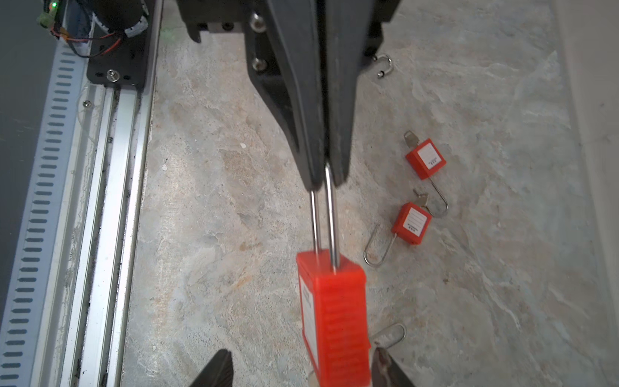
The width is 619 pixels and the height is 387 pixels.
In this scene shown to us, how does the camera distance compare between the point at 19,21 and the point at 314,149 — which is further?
the point at 19,21

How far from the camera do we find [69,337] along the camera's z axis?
10.53 inches

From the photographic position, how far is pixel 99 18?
0.34 metres

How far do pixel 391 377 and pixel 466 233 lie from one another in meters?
0.40

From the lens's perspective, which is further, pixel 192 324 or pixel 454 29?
pixel 454 29

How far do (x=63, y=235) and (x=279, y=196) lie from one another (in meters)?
0.28

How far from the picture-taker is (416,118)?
1.435 ft

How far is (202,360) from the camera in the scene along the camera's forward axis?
0.29 m

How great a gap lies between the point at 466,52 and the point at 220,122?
0.45 metres

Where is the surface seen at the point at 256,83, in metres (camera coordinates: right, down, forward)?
(-0.026, -0.048, 0.123)

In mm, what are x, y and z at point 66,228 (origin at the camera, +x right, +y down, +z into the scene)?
(-306, 40, 296)

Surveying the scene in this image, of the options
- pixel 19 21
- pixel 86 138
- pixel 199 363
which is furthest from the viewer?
pixel 19 21

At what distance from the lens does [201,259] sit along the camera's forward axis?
320 millimetres

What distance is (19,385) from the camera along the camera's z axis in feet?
0.80

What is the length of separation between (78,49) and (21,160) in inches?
6.38

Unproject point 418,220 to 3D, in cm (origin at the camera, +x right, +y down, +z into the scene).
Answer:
(15.4, 3.9, 36.8)

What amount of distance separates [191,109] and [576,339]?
26.28 inches

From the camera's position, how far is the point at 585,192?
0.46 meters

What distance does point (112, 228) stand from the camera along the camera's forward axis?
0.31m

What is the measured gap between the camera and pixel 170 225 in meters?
0.32

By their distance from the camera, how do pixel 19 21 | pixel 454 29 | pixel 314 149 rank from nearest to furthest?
1. pixel 314 149
2. pixel 19 21
3. pixel 454 29

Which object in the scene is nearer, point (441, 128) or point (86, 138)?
point (86, 138)

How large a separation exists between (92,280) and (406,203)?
0.43m
